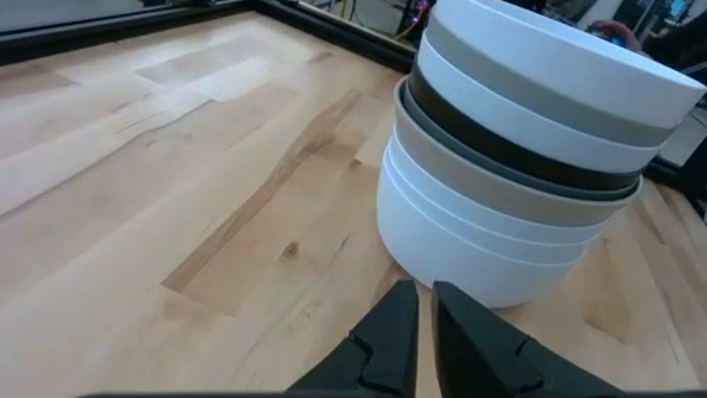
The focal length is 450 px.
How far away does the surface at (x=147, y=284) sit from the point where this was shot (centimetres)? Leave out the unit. 20.9
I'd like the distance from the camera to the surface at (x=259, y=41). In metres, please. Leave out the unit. 0.463
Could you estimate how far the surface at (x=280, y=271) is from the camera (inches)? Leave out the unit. 9.2
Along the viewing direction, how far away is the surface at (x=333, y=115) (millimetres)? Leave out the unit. 375
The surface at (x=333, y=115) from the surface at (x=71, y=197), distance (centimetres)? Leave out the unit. 19.9
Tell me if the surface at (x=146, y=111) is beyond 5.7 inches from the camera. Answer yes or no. Yes.
